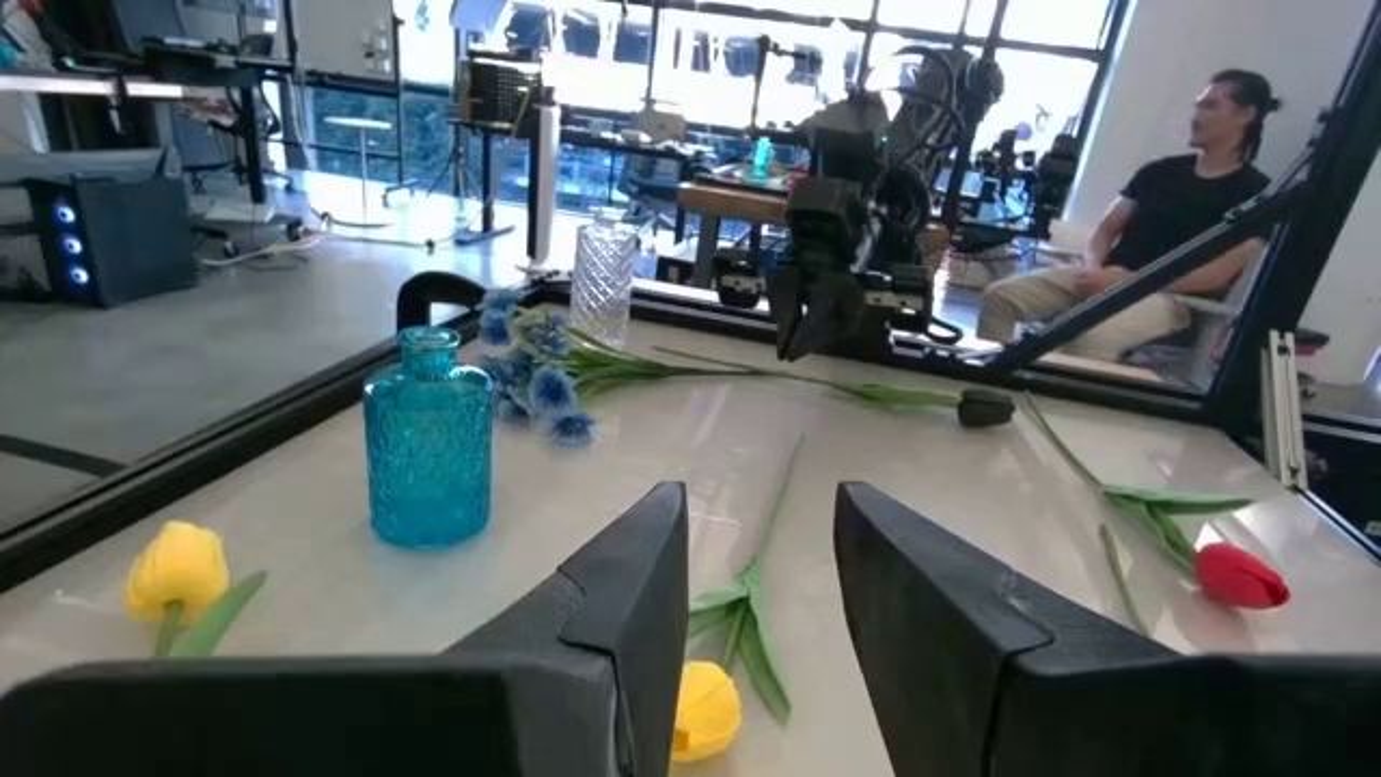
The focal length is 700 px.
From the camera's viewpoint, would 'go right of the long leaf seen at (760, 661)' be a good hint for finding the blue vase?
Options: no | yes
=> no
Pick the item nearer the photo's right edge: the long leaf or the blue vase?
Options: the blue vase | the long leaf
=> the long leaf
